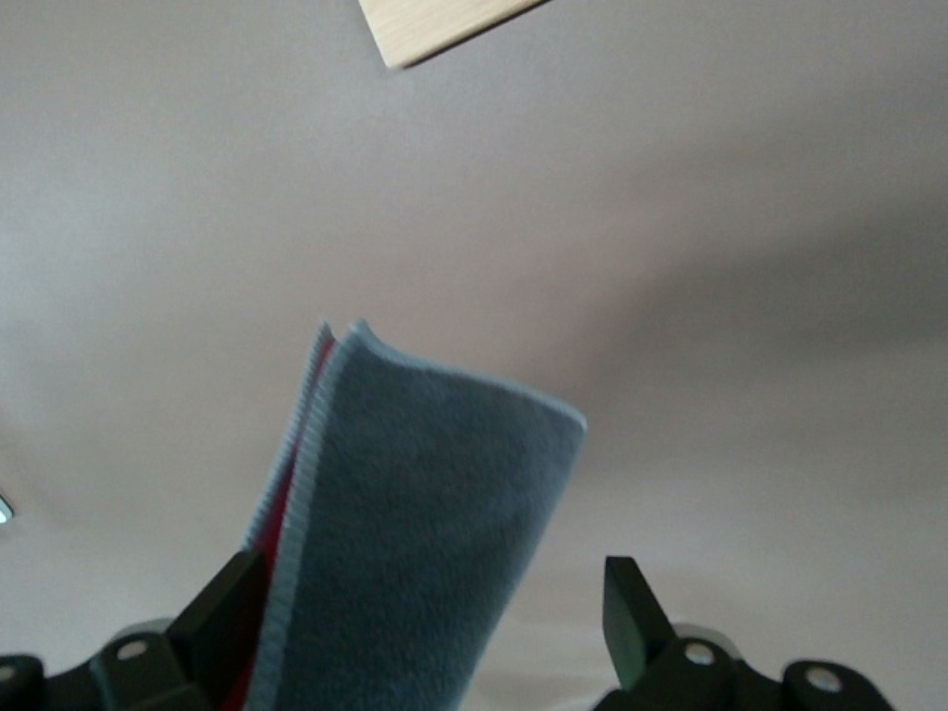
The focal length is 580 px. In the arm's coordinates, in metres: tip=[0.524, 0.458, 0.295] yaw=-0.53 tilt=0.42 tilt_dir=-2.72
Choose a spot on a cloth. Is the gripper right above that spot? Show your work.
Cloth: pixel (419, 477)
Where the gripper would land: (468, 494)
Gap right in the image: about -0.014 m
Gap up in the image: about 0.009 m
Image right, in the arm's axes = (cos(yaw), sin(yaw)) = (cos(-0.53), sin(-0.53)) = (0.863, -0.506)
Image up, in the arm's axes = (-sin(yaw), cos(yaw)) = (0.506, 0.863)
Move = gap right * image right + gap up * image up = -0.014 * (0.863, -0.506) + 0.009 * (0.506, 0.863) = (-0.008, 0.015) m
Goal = tip + move = (0.524, 0.458) + (-0.008, 0.015) = (0.516, 0.473) m
Length of the move = sqrt((-0.008)^2 + 0.015^2) = 0.017 m
Lined up (within 0.02 m)? 0.017 < 0.02, so yes
